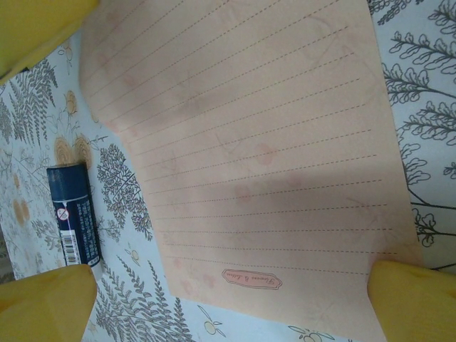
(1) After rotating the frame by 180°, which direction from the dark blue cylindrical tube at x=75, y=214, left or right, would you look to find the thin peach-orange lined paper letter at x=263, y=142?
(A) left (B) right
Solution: A
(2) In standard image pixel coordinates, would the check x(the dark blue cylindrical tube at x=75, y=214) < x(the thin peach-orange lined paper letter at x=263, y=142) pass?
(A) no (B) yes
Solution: B
